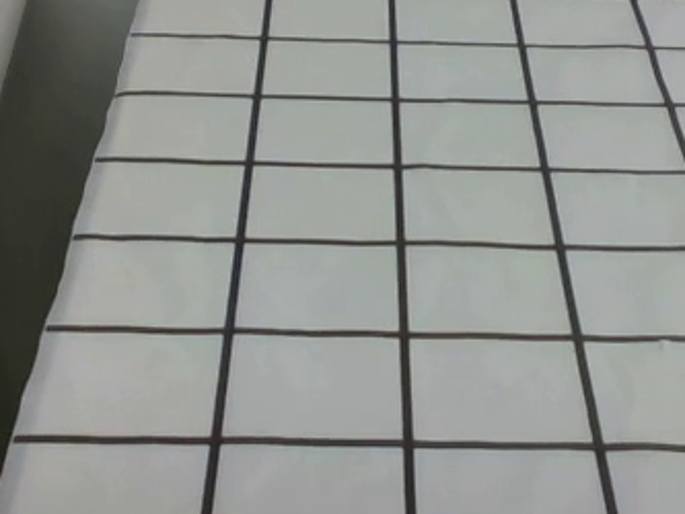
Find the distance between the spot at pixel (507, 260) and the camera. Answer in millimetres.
Depth: 349 mm.
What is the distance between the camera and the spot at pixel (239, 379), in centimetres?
About 31.3 cm.
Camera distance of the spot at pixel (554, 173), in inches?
Somewhere near 14.9 in.
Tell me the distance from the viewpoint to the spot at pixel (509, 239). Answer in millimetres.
Looks like 356 mm.
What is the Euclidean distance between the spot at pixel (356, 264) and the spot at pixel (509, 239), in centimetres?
That's roughly 4.6 cm.
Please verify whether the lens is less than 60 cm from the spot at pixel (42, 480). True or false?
true
